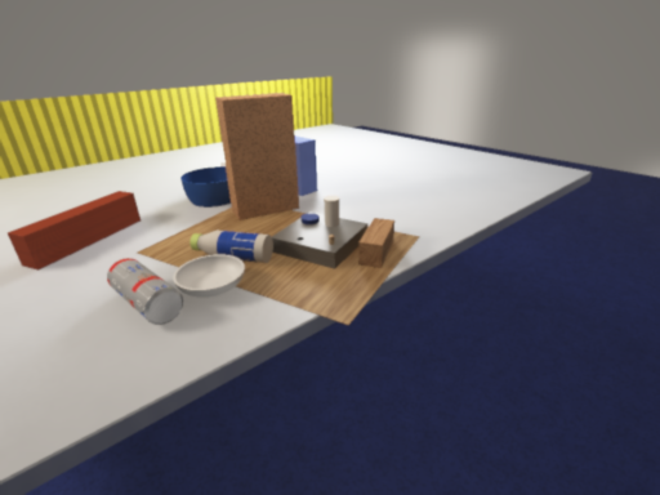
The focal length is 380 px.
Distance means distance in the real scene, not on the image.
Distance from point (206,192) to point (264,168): 16.6 cm
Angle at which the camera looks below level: 27 deg
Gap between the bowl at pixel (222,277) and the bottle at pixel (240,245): 1.7 cm
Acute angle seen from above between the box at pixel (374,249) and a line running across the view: 71 deg
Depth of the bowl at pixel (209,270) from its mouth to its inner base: 2.3 cm
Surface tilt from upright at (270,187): 0 deg
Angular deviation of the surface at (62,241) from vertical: 0 deg
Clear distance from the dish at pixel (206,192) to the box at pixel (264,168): 3.6 cm
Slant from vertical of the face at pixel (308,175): 0 deg
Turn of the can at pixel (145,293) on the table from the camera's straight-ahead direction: 47 deg
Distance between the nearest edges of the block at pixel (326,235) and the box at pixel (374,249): 1.1 cm
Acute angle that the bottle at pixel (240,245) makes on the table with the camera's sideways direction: 14 deg
